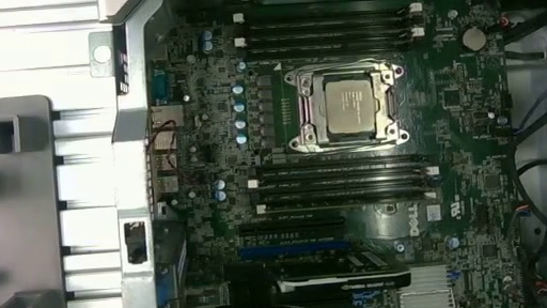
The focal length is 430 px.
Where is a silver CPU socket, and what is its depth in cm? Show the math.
Position in the image: (346, 111)
Edge pixels: (342, 63), (349, 150)
Apparent span = √((349 − 342)² + (150 − 63)²) = 87 px
True span ≈ 7.4 cm
Depth = focal length × true span / apparent span = 430 × 7.4 / 87 = 36.6 cm
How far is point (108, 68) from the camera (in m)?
0.222
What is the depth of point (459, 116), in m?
0.361
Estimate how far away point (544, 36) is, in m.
0.372
